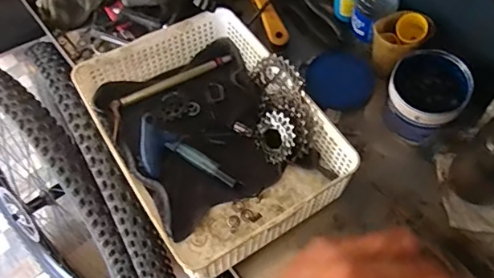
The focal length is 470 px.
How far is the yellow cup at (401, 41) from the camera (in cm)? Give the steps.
Opposite edges: (373, 67), (429, 17)
True size ≈ 10.7 cm
Size in the image = sqrt((429 - 373)^2 + (67 - 17)^2) = 75 px
Depth = focal length * true size / size in the image = 470 * 10.7 / 75 = 67.1 cm
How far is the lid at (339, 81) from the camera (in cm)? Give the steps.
Opposite edges: (305, 81), (375, 81)
True size ≈ 10.8 cm
Size in the image = 375 - 305 = 70 px
Depth = focal length * true size / size in the image = 470 * 10.8 / 70 = 72.5 cm
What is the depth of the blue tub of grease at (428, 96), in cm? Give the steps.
Opposite edges: (419, 49), (419, 145)
True size ≈ 12.9 cm
Size in the image = 145 - 49 = 96 px
Depth = focal length * true size / size in the image = 470 * 12.9 / 96 = 63.2 cm
